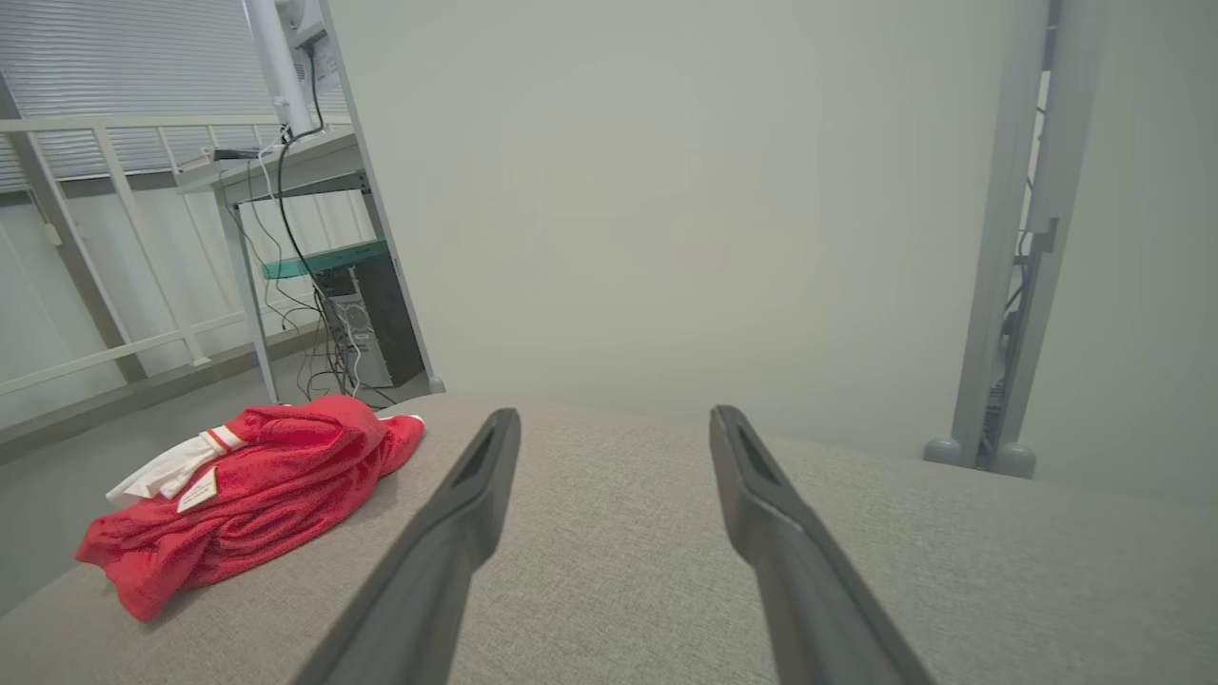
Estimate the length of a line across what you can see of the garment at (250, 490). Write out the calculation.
Real span ≈ 10.2 cm
Endpoints: (216, 427), (284, 554)
Span in pixels = √((284 − 216)² + (554 − 427)²) = 144 px
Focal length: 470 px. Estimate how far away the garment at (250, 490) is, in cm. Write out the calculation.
Depth = focal length × real span ÷ span in pixels = 470 × 10.2 ÷ 144 = 33.3 cm
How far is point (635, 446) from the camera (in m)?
0.404
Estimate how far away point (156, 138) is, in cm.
151.4
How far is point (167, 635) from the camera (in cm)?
26.4
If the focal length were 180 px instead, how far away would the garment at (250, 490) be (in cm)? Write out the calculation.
Depth = focal length × real span ÷ span in pixels = 180 × 10.2 ÷ 144 = 12.7 cm
